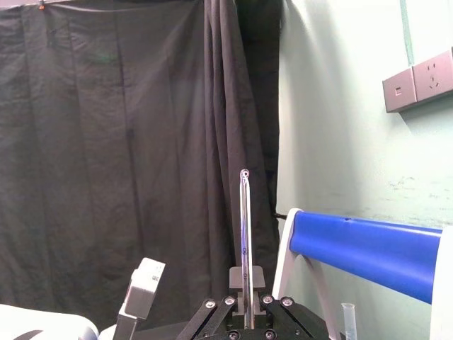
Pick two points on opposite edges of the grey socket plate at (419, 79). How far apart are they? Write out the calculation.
True size ≈ 9.1 cm
Edge pixels: (413, 66), (427, 102)
Apparent size = √((427 − 413)² + (102 − 66)²) = 39 px
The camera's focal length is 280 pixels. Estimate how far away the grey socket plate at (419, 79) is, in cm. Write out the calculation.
Distance from the camera = focal length × true size ÷ apparent size = 280 × 9.1 ÷ 39 = 65.3 cm
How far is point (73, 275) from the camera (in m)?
1.112
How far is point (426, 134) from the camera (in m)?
0.653
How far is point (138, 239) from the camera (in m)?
1.136
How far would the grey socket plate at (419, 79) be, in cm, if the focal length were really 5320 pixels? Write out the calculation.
Distance from the camera = focal length × true size ÷ apparent size = 5320 × 9.1 ÷ 39 = 1241.3 cm
